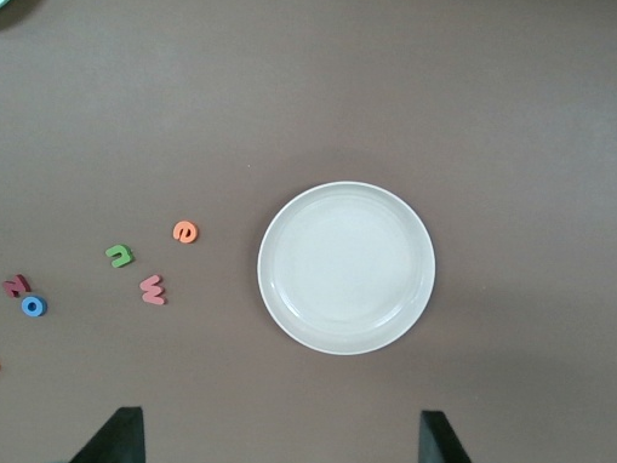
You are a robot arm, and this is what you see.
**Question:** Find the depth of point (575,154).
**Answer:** About 52.2 cm

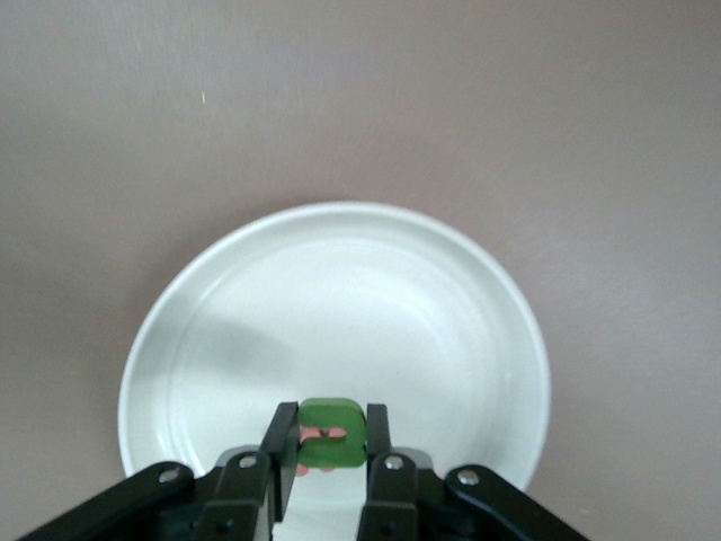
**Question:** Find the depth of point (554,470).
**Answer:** About 24.9 cm

